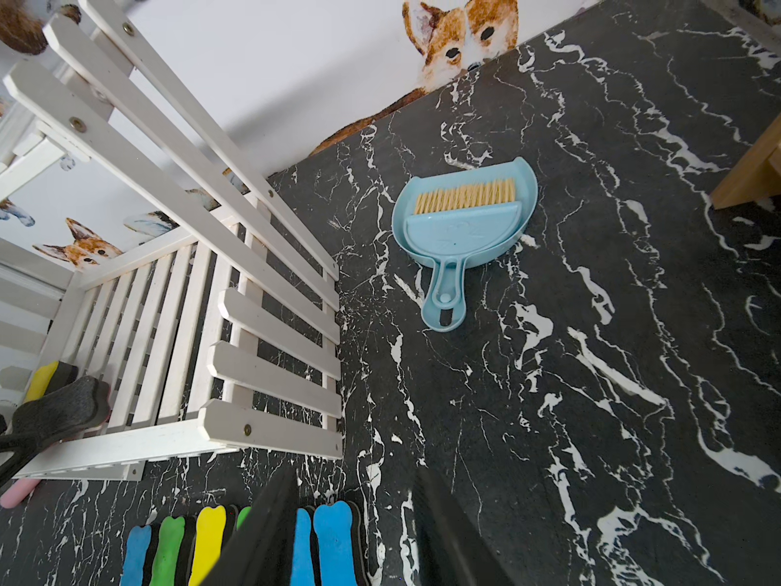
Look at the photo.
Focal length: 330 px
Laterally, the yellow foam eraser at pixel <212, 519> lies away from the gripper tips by 0.145 metres to the left.
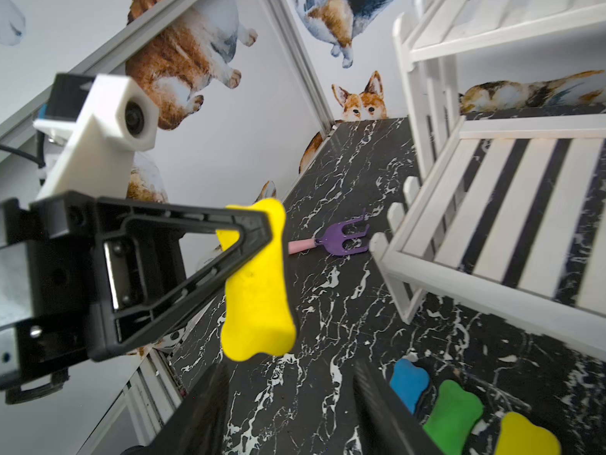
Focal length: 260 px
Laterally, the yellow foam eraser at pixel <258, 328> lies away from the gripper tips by 0.018 metres to the left.
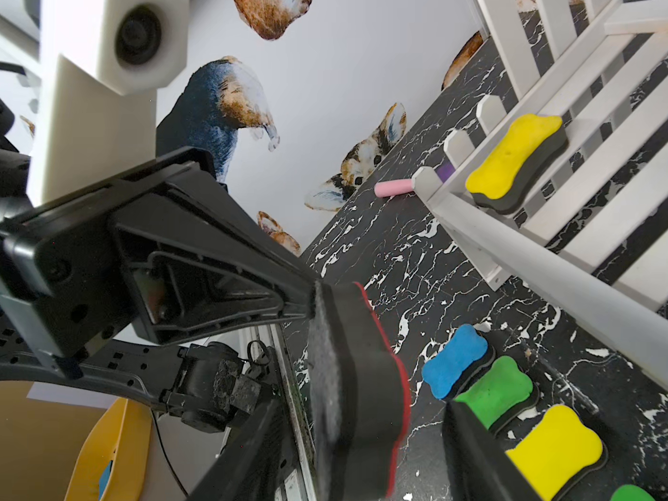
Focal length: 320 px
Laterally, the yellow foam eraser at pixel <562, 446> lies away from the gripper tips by 0.143 metres to the right.
